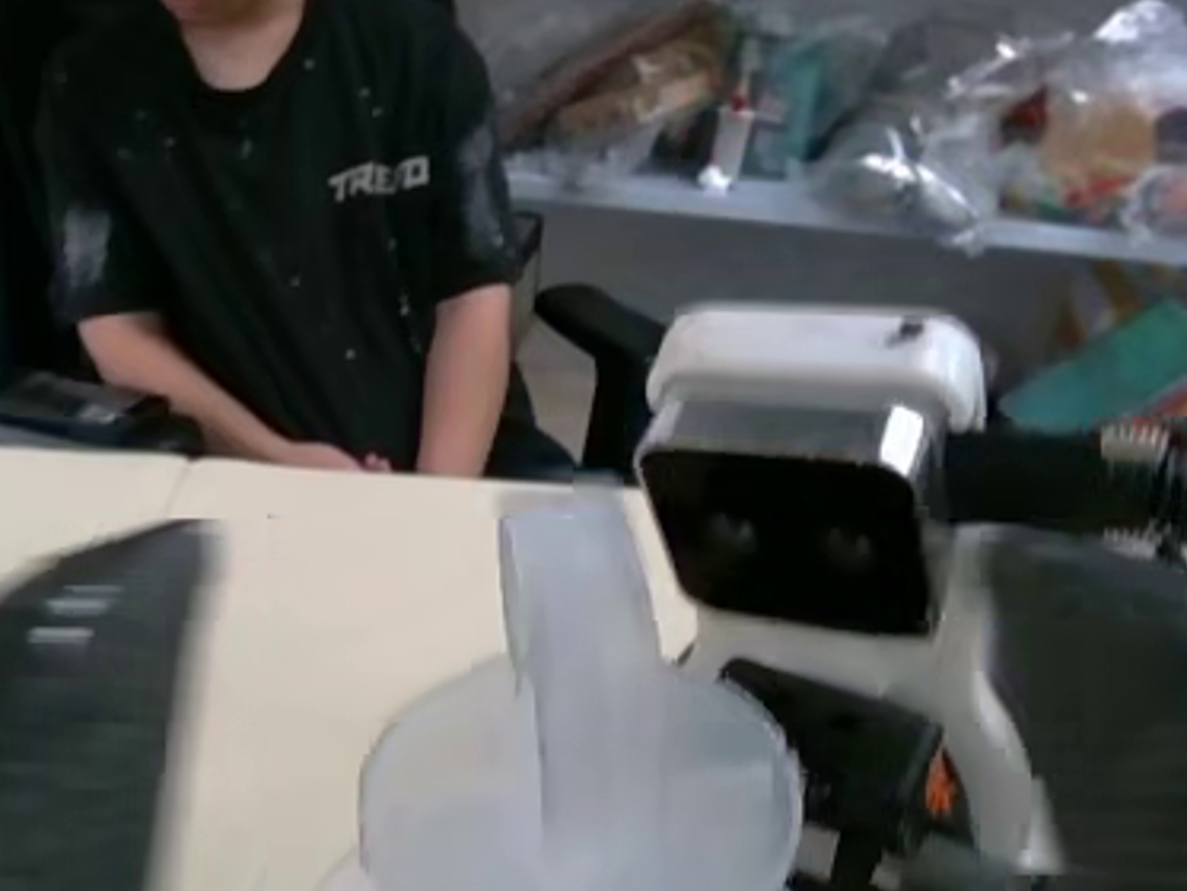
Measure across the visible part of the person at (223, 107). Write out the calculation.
Real size ≈ 38.5 cm
Opposite edges: (39, 144), (479, 56)
Size in the image = sqrt((479 - 39)^2 + (144 - 56)^2) = 449 px
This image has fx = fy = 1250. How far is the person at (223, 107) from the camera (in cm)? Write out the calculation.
Depth = focal length * real size / size in the image = 1250 * 38.5 / 449 = 107.2 cm
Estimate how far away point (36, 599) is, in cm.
8.0
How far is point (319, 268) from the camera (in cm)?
106.5
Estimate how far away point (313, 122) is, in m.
1.044
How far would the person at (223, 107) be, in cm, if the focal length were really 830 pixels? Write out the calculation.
Depth = focal length * real size / size in the image = 830 * 38.5 / 449 = 71.2 cm
